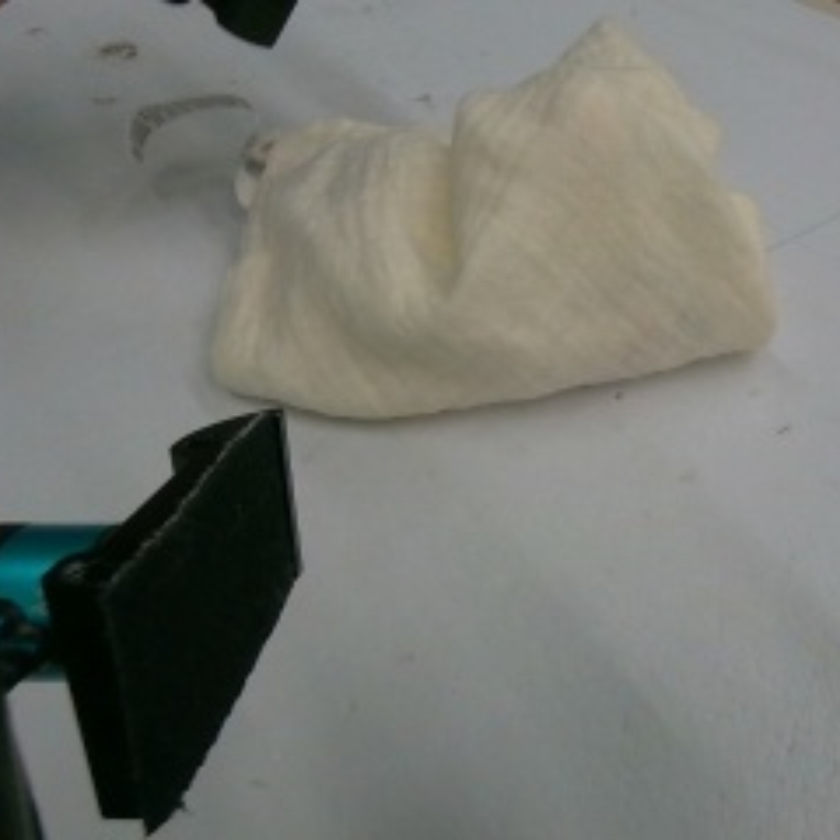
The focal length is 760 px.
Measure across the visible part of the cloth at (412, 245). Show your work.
Actual size ≈ 13.5 cm
Edges: (225, 286), (718, 178)
Size in pixels = √((718 - 225)² + (286 - 178)²) = 505 px
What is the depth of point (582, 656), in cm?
15.4
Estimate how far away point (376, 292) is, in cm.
18.1
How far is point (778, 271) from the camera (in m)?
0.249
